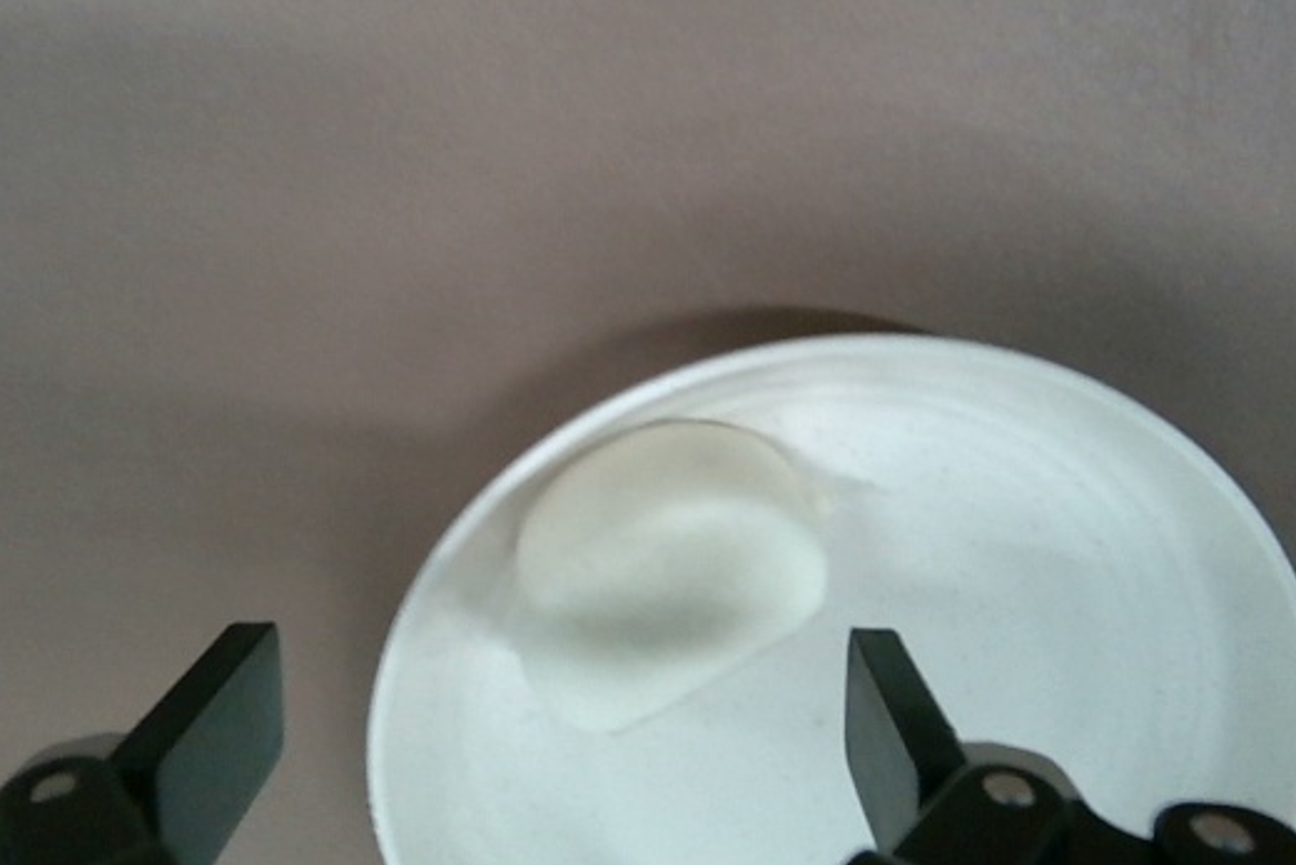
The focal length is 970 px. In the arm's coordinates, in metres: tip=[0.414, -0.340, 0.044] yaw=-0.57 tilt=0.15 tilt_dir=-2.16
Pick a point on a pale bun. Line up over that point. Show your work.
Pale bun: pixel (671, 572)
Going straight down, the gripper lands at: (573, 581)
Gap right in the image ≈ 0.020 m
Gap up in the image ≈ 0.002 m
Image right, in the arm's axes = (cos(yaw), sin(yaw)) = (cos(-0.57), sin(-0.57)) = (0.842, -0.540)
Image up, in the arm's axes = (-sin(yaw), cos(yaw)) = (0.540, 0.842)
Move = gap right × image right + gap up × image up = 0.020 × (0.842, -0.540) + 0.002 × (0.540, 0.842) = (0.018, -0.009) m
Goal = tip + move = (0.414, -0.340) + (0.018, -0.009) = (0.432, -0.349) m
Distance to move = √(0.018² + (-0.009)²) = 0.02012 m
Already lined up (within 0.02 m)? 0.02012 ≥ 0.02, so no
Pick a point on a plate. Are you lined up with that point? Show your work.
Plate: pixel (1065, 534)
Going straight down, the gripper lands at: (573, 581)
Gap right in the image ≈ 0.106 m
Gap up in the image ≈ 0.004 m
Image right, in the arm's axes = (cos(yaw), sin(yaw)) = (cos(-0.57), sin(-0.57)) = (0.842, -0.540)
Image up, in the arm's axes = (-sin(yaw), cos(yaw)) = (0.540, 0.842)
Move = gap right × image right + gap up × image up = 0.106 × (0.842, -0.540) + 0.004 × (0.540, 0.842) = (0.091, -0.054) m
Goal = tip + move = (0.414, -0.340) + (0.091, -0.054) = (0.505, -0.394) m
Distance to move = √(0.091² + (-0.054)²) = 0.106 m
Lined up (within 0.02 m)? 0.106 ≥ 0.02, so no
